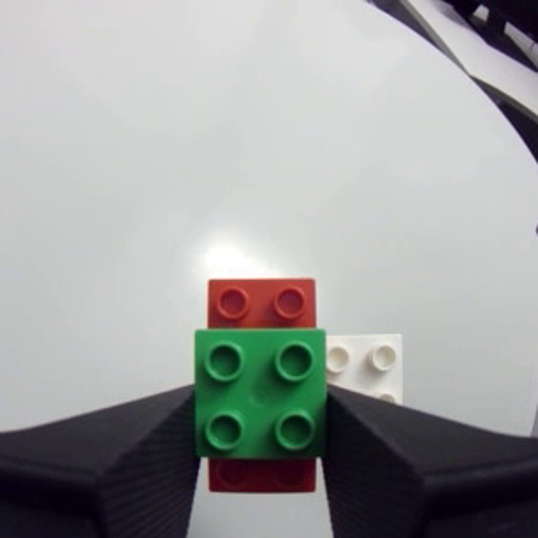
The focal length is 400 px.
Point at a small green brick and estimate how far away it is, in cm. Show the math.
Pixel: (259, 366)
Opposite edges: (261, 329), (261, 458)
Size in the image = 458 − 329 = 129 px
Physical size ≈ 3.3 cm
Distance = focal length × physical size ÷ size in the image = 400 × 3.3 ÷ 129 = 10.2 cm
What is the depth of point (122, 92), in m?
0.333
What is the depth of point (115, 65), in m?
0.347
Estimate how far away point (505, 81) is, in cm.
74.2
